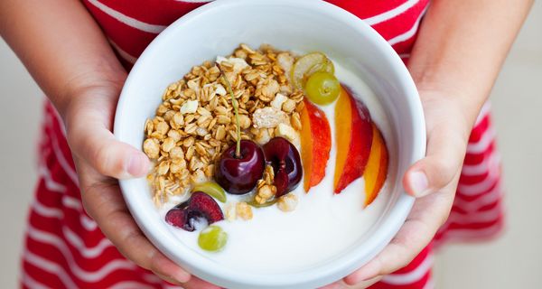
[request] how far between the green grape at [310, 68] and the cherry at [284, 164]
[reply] 57 mm
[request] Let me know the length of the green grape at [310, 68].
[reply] 19 mm
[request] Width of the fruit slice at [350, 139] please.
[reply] 16 mm
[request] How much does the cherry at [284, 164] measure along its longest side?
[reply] 25 mm
